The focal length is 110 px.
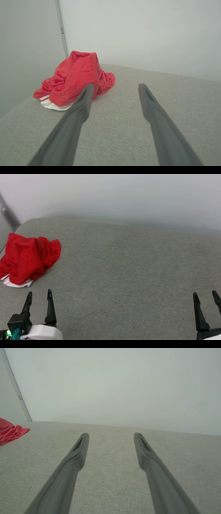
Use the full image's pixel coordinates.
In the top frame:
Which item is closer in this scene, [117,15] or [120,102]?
[120,102]

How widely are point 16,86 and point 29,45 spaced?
211 millimetres

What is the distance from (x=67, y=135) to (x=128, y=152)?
170 millimetres

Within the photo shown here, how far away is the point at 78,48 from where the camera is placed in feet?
2.636

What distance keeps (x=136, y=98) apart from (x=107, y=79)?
0.110 metres

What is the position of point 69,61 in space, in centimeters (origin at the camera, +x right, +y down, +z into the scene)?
(-10.3, -5.5, 29.0)

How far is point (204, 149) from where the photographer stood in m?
0.187

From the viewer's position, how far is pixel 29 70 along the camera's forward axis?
61.4cm

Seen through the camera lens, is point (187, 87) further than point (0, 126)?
Yes

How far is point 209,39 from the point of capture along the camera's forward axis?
1.611ft

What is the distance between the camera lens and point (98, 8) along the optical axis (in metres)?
0.621

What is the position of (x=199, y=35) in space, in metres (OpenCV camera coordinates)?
(0.439, -0.236, 0.498)

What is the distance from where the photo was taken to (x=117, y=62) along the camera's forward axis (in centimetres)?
74.1

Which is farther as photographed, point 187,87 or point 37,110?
point 187,87

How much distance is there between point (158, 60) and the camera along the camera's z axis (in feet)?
2.079

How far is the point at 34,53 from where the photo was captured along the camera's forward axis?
615 mm

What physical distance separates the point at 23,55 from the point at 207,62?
936 millimetres
